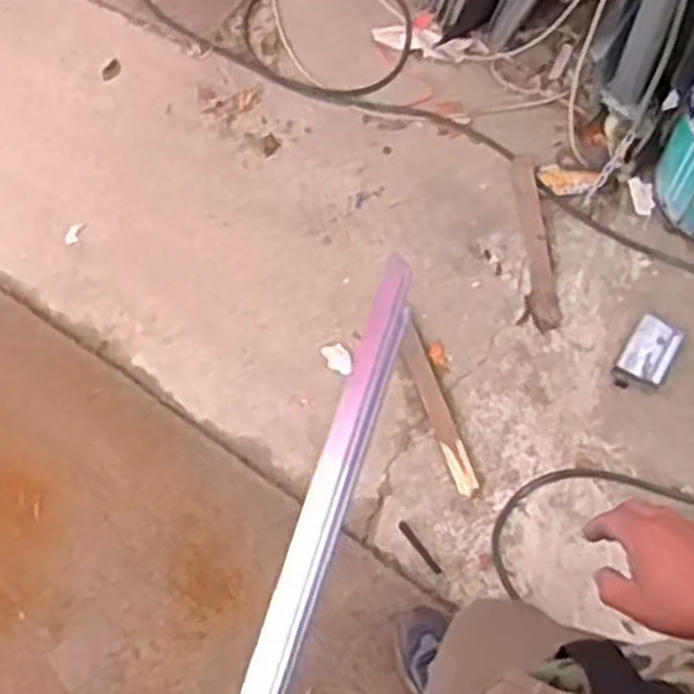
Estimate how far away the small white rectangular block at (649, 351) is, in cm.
164.3
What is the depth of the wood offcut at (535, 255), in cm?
177.2
